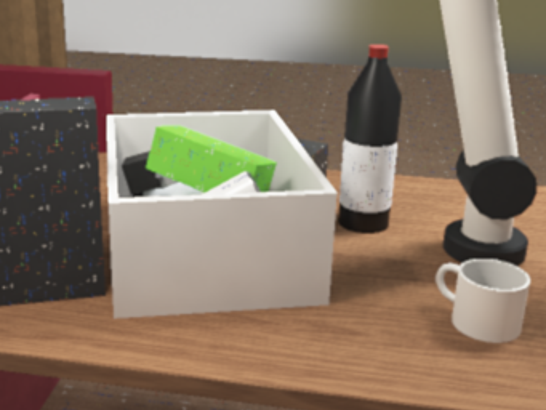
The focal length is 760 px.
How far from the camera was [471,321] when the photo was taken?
1.012 meters

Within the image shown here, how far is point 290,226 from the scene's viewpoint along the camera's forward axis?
1.018 m

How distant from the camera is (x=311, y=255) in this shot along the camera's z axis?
1.042 meters

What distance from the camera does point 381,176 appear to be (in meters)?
1.269

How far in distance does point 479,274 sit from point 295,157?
32.2 cm

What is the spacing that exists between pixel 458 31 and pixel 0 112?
641 mm

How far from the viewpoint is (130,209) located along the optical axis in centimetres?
96.1

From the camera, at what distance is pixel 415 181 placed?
1.545 metres

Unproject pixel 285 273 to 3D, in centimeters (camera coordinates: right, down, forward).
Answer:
(1.7, 9.3, 104.4)

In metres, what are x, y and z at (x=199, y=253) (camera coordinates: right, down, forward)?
(-0.098, 0.065, 1.006)

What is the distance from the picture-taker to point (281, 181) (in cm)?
129.2

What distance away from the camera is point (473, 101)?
1.128m

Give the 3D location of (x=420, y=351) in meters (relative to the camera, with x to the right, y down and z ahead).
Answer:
(0.186, 0.185, 0.982)

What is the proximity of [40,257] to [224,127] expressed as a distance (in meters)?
0.458

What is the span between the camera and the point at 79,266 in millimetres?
1040
